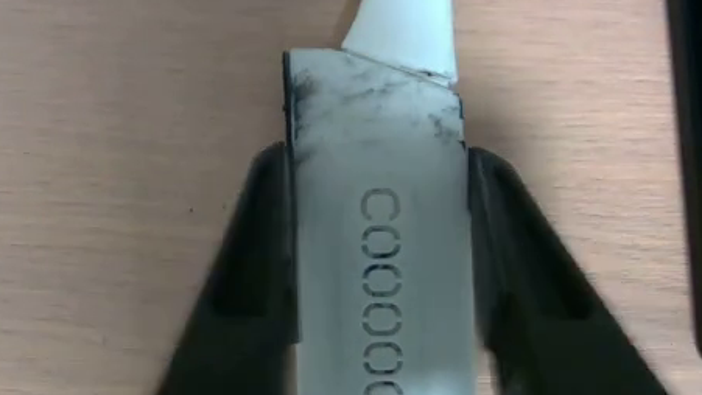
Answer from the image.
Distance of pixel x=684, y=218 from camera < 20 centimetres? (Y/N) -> Y
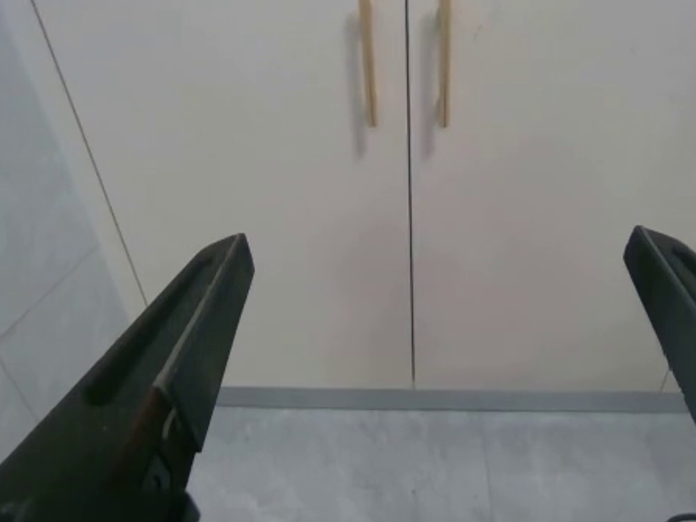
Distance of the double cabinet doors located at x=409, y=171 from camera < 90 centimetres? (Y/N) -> Y
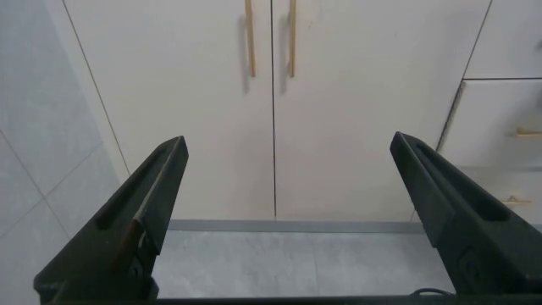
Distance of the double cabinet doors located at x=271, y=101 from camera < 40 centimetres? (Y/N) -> N
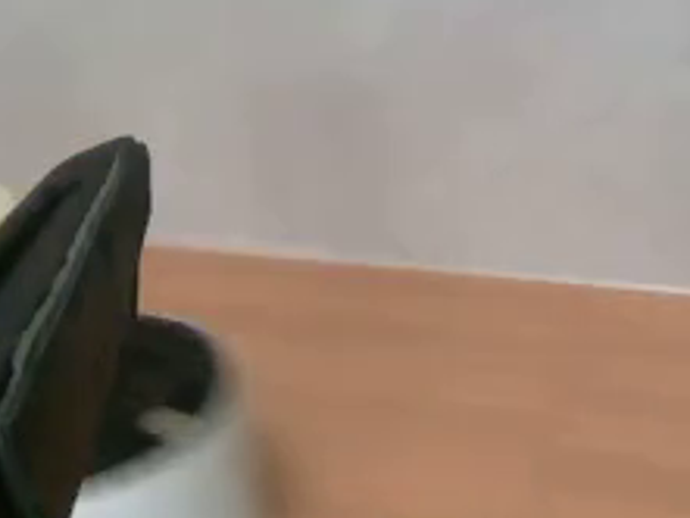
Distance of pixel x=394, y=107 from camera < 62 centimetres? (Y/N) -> N
